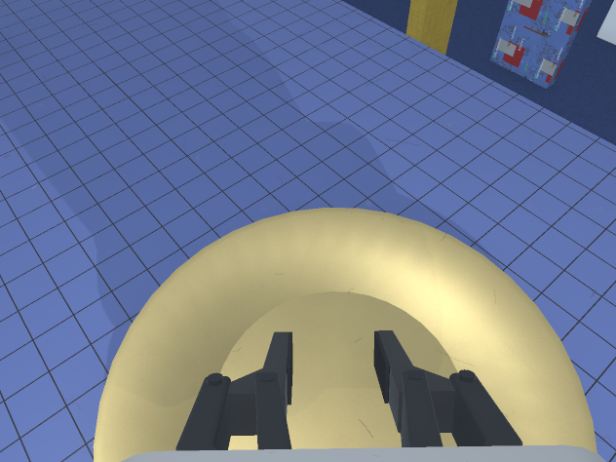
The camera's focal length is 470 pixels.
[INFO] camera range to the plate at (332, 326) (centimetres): 18.5
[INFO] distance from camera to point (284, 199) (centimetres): 23.2
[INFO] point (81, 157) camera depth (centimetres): 25.4
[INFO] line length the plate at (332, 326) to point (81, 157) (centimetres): 16.9
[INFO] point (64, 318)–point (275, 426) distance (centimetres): 12.4
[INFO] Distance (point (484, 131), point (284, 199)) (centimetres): 12.0
